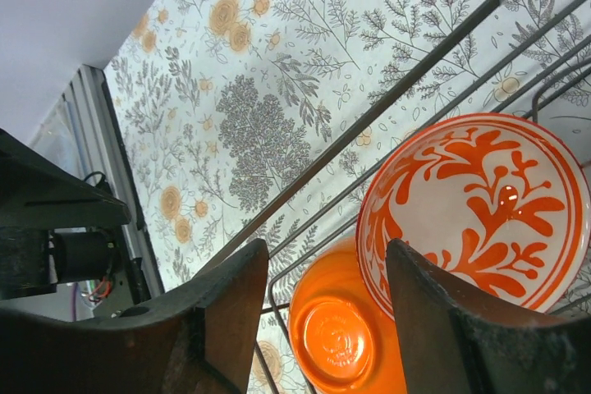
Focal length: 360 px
How far is the orange bowl near x=343, y=334 from where the picture was taken, in mm? Roughly is fine. Leave out the unit.
=> 203
